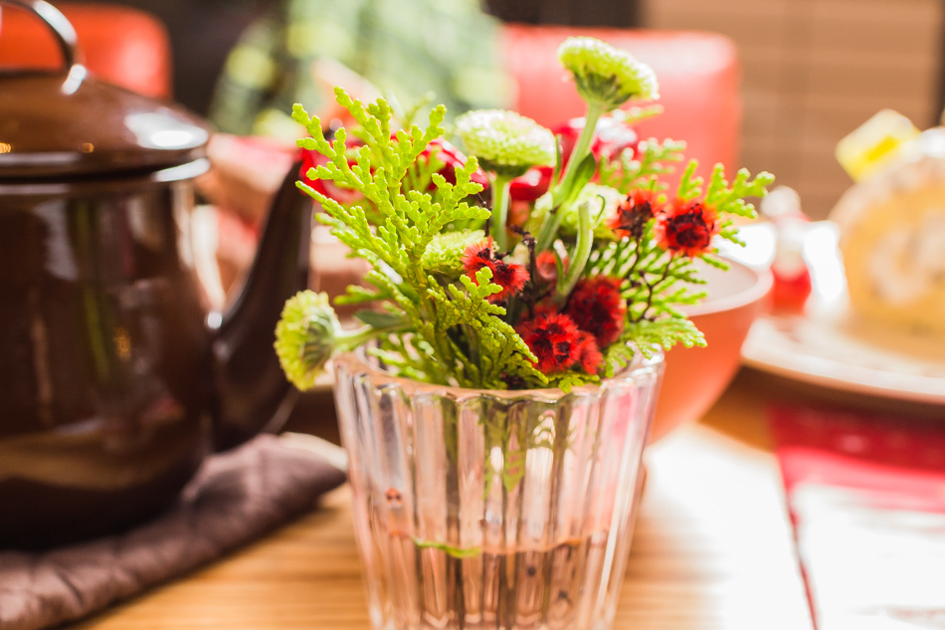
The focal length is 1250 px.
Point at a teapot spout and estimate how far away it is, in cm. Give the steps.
Location: (256, 325)
Edges: (230, 447), (299, 162)
Span in the image = sqrt((299 - 230)^2 + (447 - 162)^2) = 293 px
True span ≈ 10.1 cm
Depth = focal length * true span / span in the image = 1250 * 10.1 / 293 = 43.1 cm
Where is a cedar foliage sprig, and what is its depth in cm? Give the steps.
Location: (412, 246)
Edges: (337, 88), (486, 386)
Span in the image = sqrt((486 - 337)^2 + (386 - 88)^2) = 333 px
True span ≈ 8.2 cm
Depth = focal length * true span / span in the image = 1250 * 8.2 / 333 = 30.8 cm
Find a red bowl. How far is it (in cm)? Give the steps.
Location: (719, 351)
Edges: (654, 441), (751, 268)
Span in the image = sqrt((751 - 654)^2 + (441 - 268)^2) = 198 px
True span ≈ 6.6 cm
Depth = focal length * true span / span in the image = 1250 * 6.6 / 198 = 41.7 cm
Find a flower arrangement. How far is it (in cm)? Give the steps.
Location: (514, 241)
Edges: (287, 305), (761, 193)
Span in the image = sqrt((761 - 287)^2 + (305 - 193)^2) = 487 px
True span ≈ 12.7 cm
Depth = focal length * true span / span in the image = 1250 * 12.7 / 487 = 32.6 cm
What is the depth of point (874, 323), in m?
0.575
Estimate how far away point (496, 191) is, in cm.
32.9
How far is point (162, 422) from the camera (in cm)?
40.1
